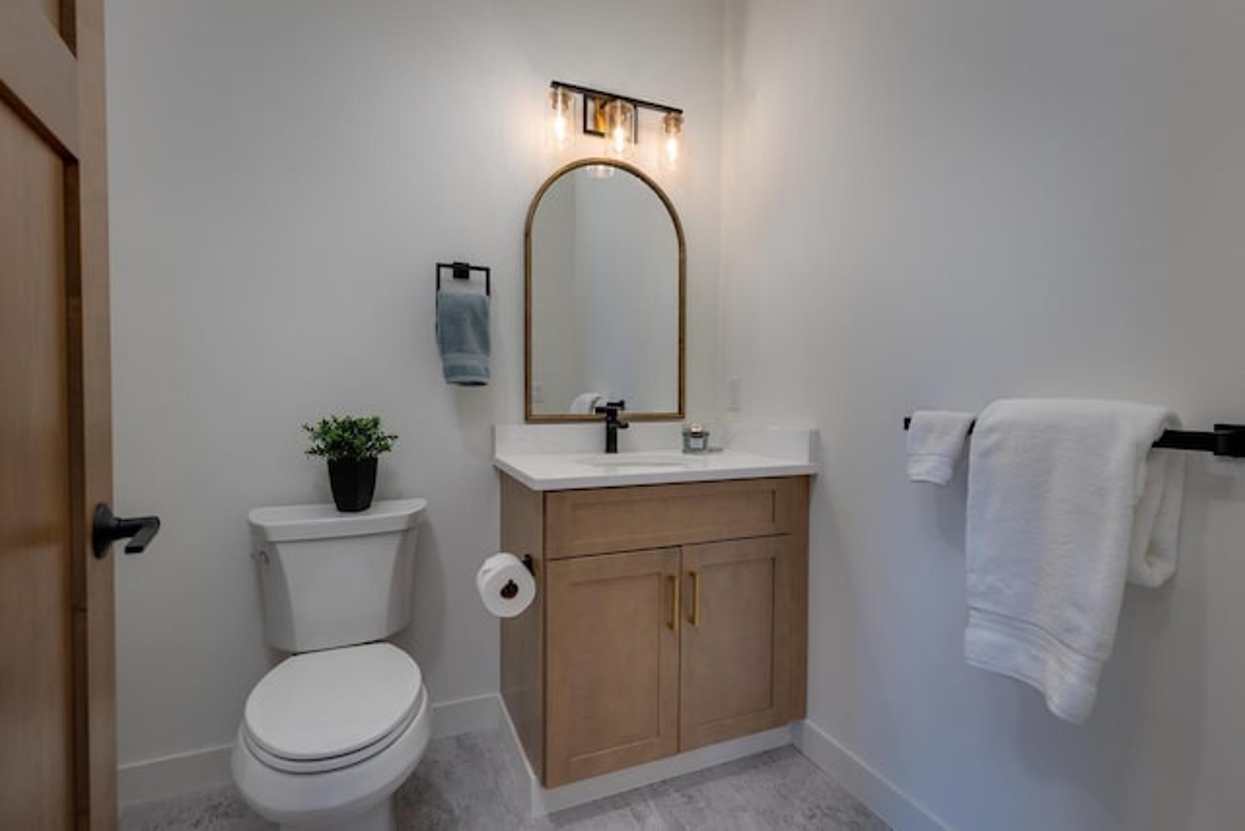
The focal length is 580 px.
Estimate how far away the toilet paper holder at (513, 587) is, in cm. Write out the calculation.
Edge pixels: (532, 556), (506, 598)
Real size ≈ 12.7 cm
Size in the image = √((532 - 506)² + (598 - 556)²) = 49 px
Depth = focal length · real size / size in the image = 580 · 12.7 / 49 = 150.3 cm
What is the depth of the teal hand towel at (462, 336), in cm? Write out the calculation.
Edge pixels: (463, 288), (462, 385)
Real size ≈ 29.5 cm
Size in the image = √((463 - 462)² + (385 - 288)²) = 97 px
Depth = focal length · real size / size in the image = 580 · 29.5 / 97 = 176.4 cm
